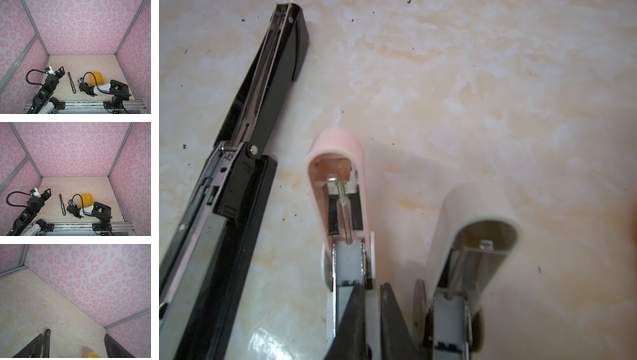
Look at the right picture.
Prompt: Along the tool's pointing axis, how far past the tip is the long black stapler at pixel <235, 193> (meters)?
Response: 0.044

Prompt: lateral delta fingertips to the long black stapler at pixel <235, 193>
In meters, please.
Response: left: 0.081

Prompt: How far apart sideways are the gripper tips and the small white stapler at pixel <458, 205>, and in what direction (meters)?
Response: right: 0.029

Prompt: To point my fingers straight at the long black stapler at pixel <235, 193>, up or down in my image?
Response: up

Prompt: depth of the small white stapler at pixel <458, 205>
In meters, please.
Response: 0.064

Prompt: wrist view, fingers at the small white stapler at pixel <458, 205>, up or down?
Response: up

